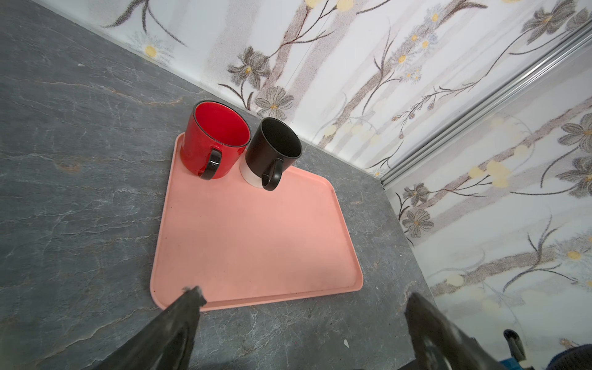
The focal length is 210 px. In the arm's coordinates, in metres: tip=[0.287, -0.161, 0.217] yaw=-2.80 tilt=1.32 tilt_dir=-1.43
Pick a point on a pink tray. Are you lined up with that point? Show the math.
Pink tray: pixel (256, 240)
Spot straight below the gripper: (172, 360)
Gap right in the image ≈ 0.068 m
Gap up in the image ≈ 0.149 m
Image right, in the arm's axes = (cos(yaw), sin(yaw)) = (cos(-2.80), sin(-2.80)) = (-0.942, -0.335)
Image up, in the arm's axes = (-sin(yaw), cos(yaw)) = (0.335, -0.942)
Move = gap right · image right + gap up · image up = 0.068 · (-0.942, -0.335) + 0.149 · (0.335, -0.942) = (-0.014, -0.163) m
Goal = tip + move = (0.287, -0.161) + (-0.014, -0.163) = (0.273, -0.324) m
Length of the move = √((-0.014)² + (-0.163)²) = 0.164 m
Lined up (within 0.02 m)? 0.164 ≥ 0.02, so no
